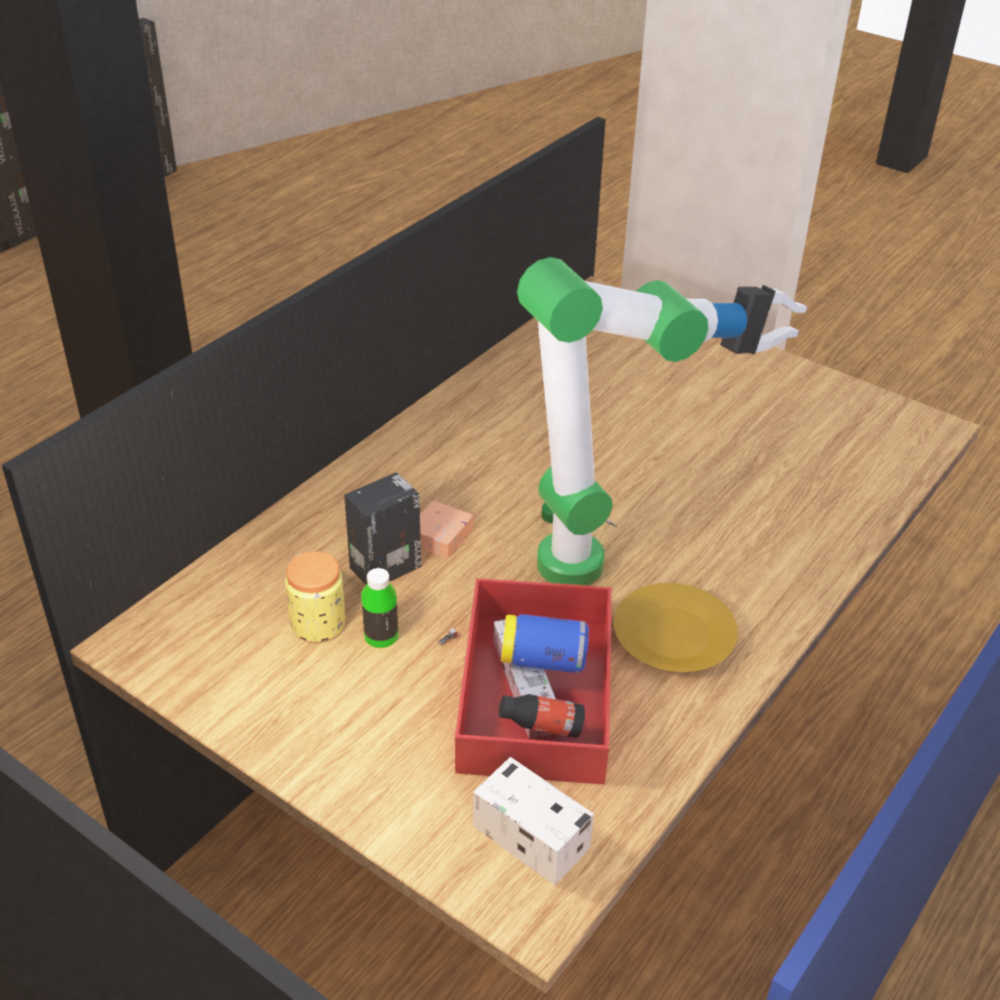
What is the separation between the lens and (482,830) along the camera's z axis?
5.404 feet

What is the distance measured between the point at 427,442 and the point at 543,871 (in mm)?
899

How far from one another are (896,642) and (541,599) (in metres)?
1.192

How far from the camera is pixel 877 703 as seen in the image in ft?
8.712

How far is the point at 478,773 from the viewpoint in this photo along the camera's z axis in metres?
1.719

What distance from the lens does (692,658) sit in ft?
6.176

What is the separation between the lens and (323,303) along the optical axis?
6.662 feet

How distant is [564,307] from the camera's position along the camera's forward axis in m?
1.651

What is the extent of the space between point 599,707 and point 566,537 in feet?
0.917

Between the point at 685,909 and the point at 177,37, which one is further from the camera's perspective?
the point at 177,37

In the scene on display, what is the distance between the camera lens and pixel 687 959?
2.207m

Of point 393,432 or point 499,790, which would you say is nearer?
point 499,790

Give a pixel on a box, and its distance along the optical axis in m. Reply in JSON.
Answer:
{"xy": [532, 820], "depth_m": 1.581}

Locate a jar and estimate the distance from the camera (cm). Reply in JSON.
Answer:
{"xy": [315, 596], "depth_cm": 183.8}

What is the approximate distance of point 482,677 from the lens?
1.851 meters

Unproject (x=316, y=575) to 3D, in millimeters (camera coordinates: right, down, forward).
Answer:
(-262, 108, 1845)

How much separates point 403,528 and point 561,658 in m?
0.342

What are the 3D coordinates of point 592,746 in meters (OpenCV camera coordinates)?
(0.119, 0.318, 1.667)

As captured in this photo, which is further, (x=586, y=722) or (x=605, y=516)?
(x=605, y=516)
